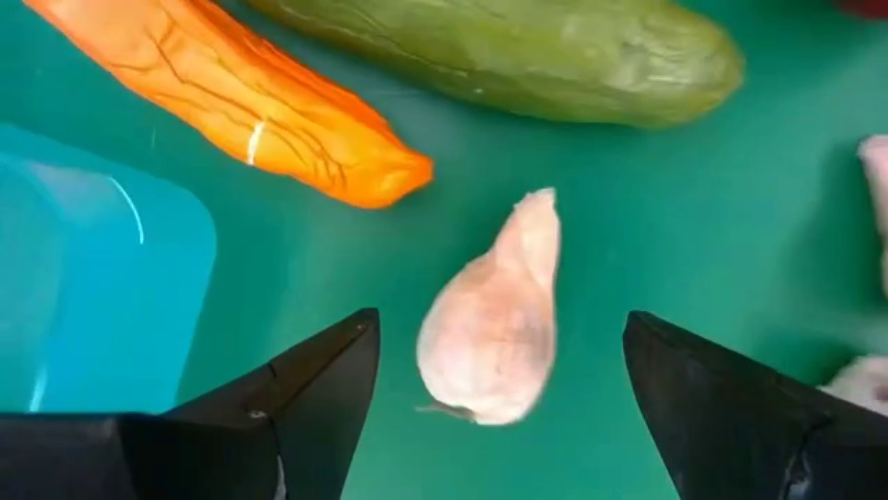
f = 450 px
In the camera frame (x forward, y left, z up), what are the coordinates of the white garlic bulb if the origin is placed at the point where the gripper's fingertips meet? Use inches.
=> (1.0, -0.2, -0.2)
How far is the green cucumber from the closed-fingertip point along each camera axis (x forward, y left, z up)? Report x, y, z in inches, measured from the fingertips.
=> (0.3, -0.3, 2.9)
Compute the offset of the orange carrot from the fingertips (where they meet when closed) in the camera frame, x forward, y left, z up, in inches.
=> (1.0, 2.9, 2.6)
